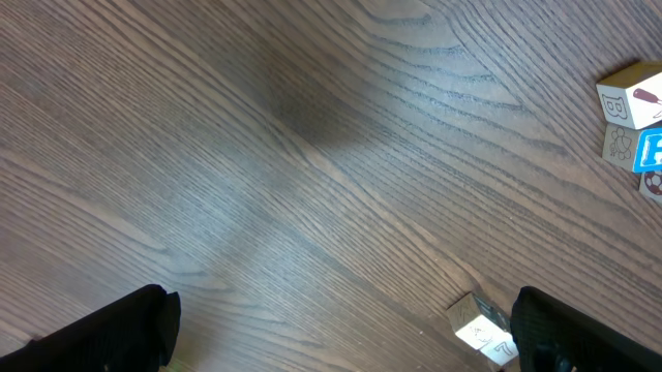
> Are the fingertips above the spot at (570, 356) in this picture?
Yes.
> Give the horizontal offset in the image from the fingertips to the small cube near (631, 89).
Estimate: 18.5 cm to the right.
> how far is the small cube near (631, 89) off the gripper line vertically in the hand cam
Offset is 3.6 cm up.
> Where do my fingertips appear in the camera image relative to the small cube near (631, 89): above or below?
In the camera image, the fingertips are below the small cube near (631, 89).
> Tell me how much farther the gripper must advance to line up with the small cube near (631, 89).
14.1 cm along the approach axis.
